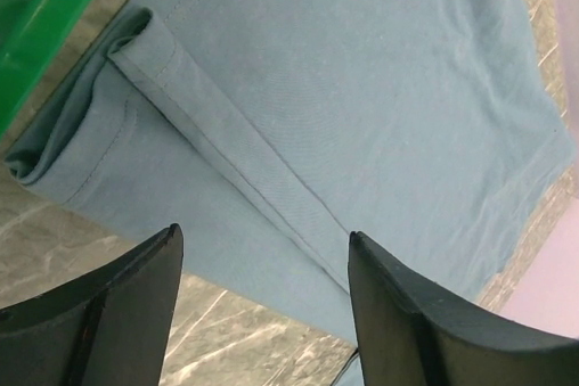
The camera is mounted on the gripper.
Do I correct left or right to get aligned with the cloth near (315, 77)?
Right
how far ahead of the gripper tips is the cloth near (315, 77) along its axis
Approximately 5.5 inches
